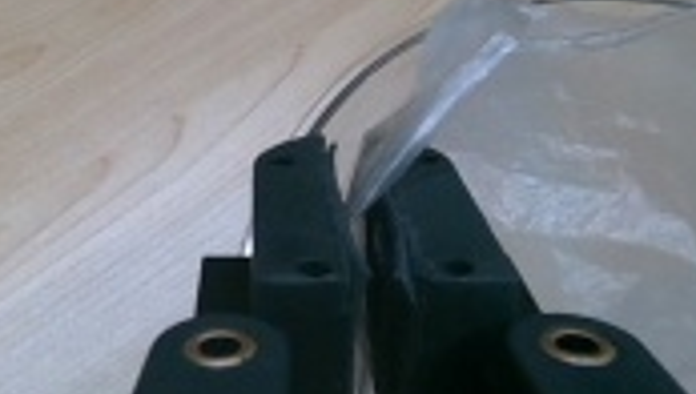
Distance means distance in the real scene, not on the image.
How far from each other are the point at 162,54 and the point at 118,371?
13.3 cm

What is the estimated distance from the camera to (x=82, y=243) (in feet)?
0.935

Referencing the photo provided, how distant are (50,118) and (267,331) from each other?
26.0cm

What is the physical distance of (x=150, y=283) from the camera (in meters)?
0.284

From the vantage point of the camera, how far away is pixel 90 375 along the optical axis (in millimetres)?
262

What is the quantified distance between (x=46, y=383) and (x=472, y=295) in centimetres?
21.0

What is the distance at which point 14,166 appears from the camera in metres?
0.294

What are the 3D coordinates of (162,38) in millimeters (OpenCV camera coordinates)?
(-75, -64, 343)

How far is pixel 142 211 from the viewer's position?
0.298 metres

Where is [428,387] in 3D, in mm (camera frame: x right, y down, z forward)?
(7, 17, 81)

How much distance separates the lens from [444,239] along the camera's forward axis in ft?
0.287

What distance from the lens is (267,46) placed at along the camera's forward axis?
0.354m

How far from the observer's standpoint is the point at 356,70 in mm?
358

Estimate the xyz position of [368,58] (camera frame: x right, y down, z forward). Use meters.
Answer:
(0.007, -0.058, 0.364)

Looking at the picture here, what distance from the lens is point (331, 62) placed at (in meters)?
0.358

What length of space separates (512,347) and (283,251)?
0.024 m
